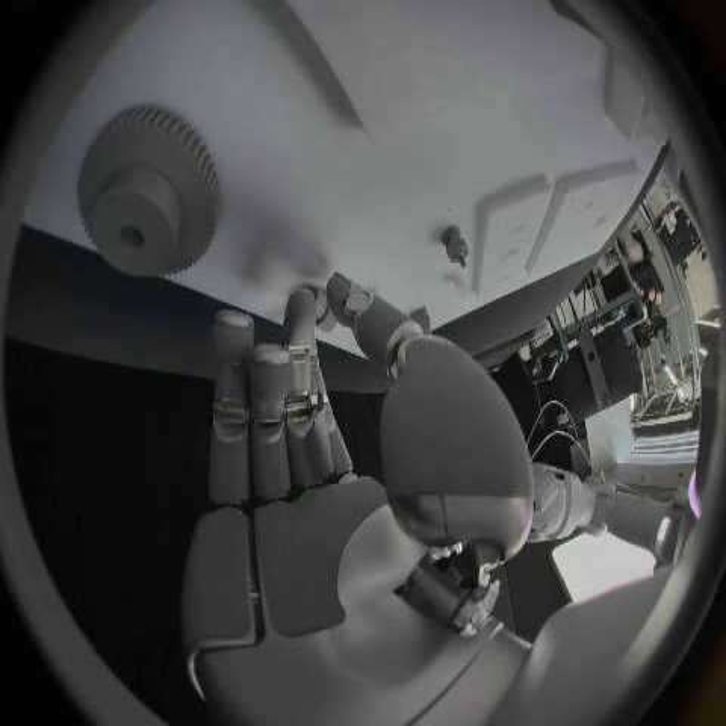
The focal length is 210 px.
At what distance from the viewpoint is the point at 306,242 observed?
9.9 cm

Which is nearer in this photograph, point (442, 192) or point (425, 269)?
point (442, 192)

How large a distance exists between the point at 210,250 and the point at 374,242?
0.292ft

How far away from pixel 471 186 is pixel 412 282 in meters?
0.078

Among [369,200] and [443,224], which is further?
[443,224]

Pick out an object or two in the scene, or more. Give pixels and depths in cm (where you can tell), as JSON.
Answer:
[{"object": "grey gear", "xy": [148, 189]}, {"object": "small peg", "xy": [452, 241], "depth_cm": 11.0}, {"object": "board", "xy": [456, 93]}]

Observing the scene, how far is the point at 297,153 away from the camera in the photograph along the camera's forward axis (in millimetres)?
59

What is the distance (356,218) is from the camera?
0.094 metres

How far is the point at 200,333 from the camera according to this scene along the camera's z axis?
13.6 centimetres

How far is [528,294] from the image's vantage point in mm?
242

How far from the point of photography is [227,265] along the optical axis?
9.2cm

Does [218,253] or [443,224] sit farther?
[443,224]

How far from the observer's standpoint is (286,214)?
0.081m

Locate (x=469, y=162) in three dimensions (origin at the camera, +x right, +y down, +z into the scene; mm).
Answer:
(54, -77, 72)

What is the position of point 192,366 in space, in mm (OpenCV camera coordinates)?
(-177, 4, 177)

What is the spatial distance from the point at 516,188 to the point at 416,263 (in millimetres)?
80

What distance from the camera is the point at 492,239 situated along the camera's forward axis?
11.3 centimetres

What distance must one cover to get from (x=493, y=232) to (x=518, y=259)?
0.219ft
